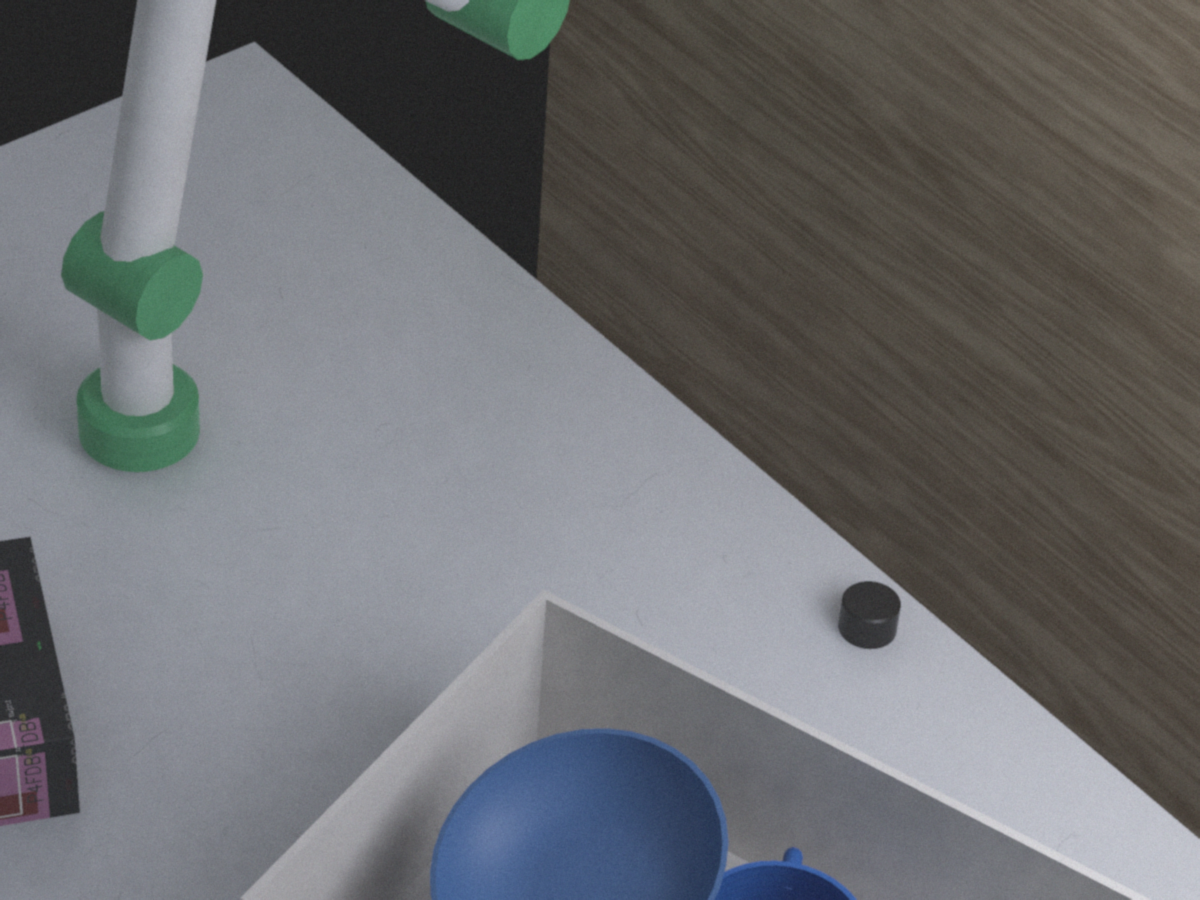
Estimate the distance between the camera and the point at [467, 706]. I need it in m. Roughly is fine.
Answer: 1.8 m
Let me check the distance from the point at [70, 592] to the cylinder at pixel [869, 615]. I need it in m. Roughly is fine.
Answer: 0.5 m
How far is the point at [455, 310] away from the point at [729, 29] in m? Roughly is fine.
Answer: 0.4 m
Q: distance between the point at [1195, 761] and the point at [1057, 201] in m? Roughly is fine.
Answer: 0.4 m
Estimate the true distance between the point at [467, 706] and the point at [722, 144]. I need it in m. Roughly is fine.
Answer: 0.8 m
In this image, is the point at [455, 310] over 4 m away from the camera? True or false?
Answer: False
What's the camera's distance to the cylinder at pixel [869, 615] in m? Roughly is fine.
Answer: 2.0 m
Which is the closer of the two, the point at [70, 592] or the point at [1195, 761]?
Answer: The point at [70, 592]
